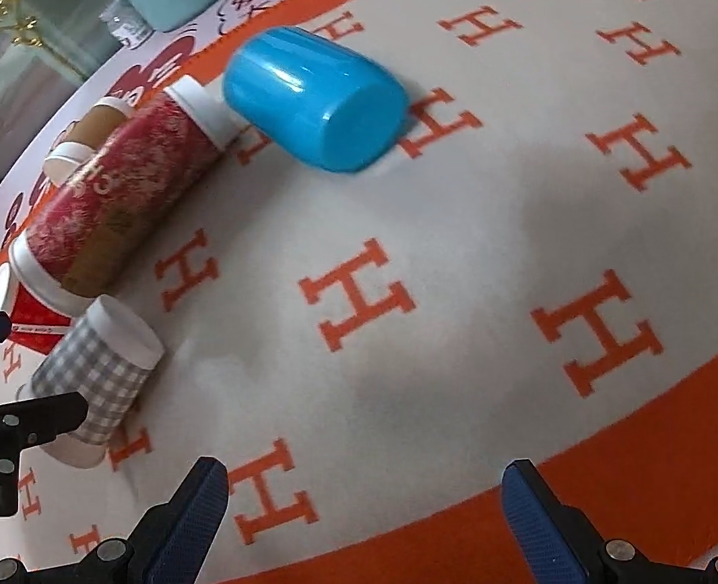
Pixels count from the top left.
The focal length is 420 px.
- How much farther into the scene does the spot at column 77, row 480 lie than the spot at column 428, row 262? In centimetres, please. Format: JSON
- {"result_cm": 3.6}
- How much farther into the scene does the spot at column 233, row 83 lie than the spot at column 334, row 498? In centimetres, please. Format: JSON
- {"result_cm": 5.1}
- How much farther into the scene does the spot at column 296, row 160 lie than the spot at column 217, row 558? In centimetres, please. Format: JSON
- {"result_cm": 7.1}
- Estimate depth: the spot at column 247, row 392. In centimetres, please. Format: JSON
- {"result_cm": 20.0}
